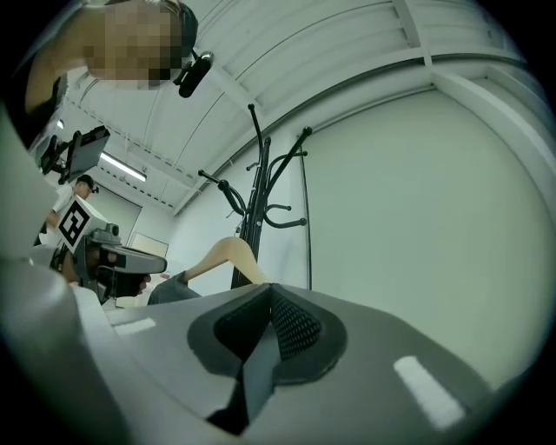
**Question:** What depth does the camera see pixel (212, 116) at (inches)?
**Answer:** 51.0

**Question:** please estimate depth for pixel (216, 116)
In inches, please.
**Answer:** 50.8

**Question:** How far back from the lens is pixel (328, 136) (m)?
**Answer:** 1.010

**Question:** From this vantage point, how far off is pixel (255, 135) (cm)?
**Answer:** 136.5

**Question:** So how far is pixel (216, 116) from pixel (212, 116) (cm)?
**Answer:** 6.2

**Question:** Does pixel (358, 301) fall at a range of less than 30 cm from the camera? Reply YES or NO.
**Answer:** NO.

